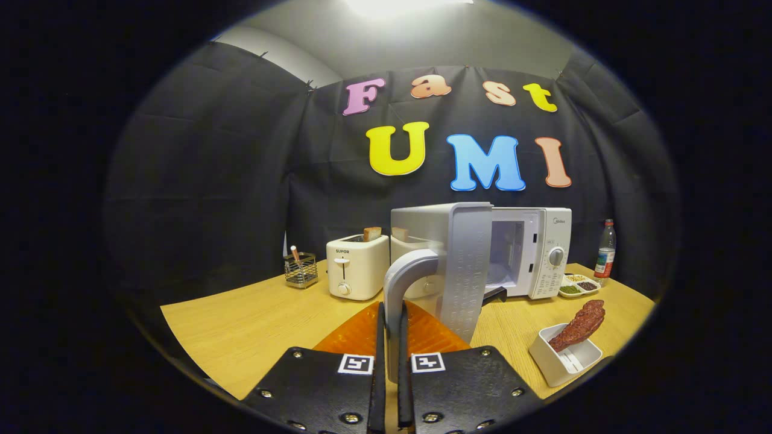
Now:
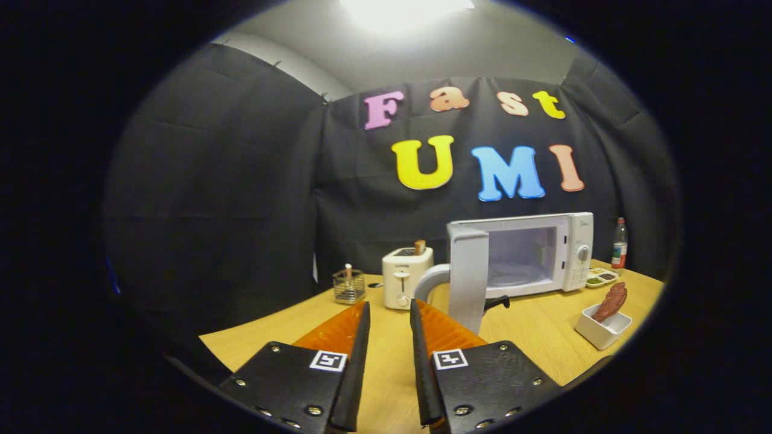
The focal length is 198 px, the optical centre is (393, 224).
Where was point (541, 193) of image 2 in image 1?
[521, 186]
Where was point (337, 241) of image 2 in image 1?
[306, 225]
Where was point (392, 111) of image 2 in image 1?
[371, 97]
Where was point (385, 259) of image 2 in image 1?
[330, 244]
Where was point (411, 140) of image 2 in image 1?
[386, 126]
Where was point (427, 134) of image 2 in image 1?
[403, 120]
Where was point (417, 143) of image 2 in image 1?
[392, 129]
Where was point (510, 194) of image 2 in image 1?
[486, 185]
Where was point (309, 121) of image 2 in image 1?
[291, 107]
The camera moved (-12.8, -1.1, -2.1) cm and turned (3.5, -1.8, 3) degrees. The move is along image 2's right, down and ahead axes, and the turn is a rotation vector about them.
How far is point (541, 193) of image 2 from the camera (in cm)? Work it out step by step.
Match in image 1: (521, 186)
Lens distortion: too large to triangulate
Depth by eye: about 74.8 cm
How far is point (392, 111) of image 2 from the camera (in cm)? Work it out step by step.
Match in image 1: (371, 97)
Lens distortion: too large to triangulate
Depth by eye: about 97.6 cm
